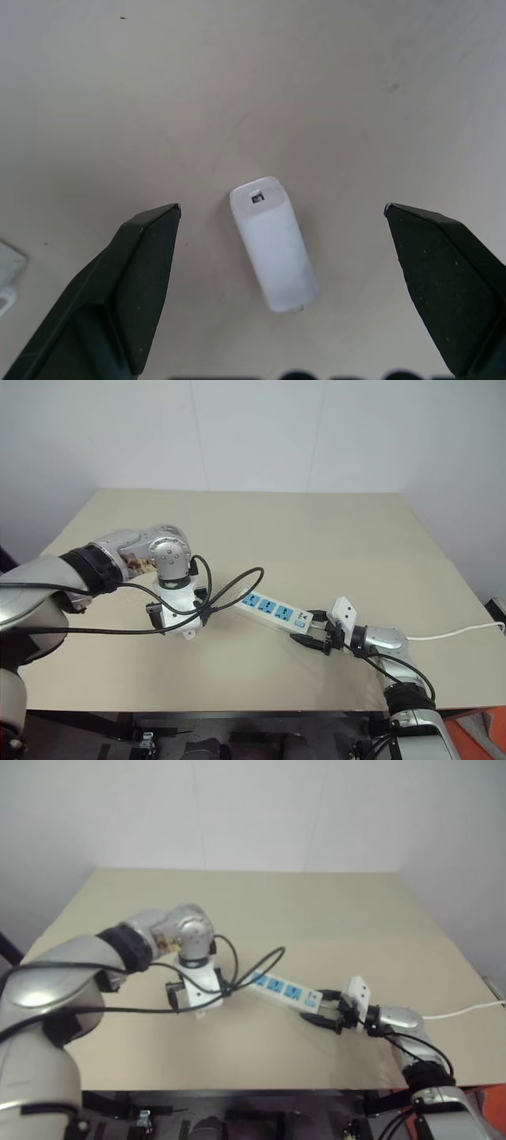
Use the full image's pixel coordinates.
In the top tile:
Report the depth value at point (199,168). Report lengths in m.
0.133

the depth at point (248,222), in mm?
114

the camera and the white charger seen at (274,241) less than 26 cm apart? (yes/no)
Yes.

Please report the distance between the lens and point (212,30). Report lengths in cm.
11.5

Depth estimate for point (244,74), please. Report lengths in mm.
122

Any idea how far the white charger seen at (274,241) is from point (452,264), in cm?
6.0

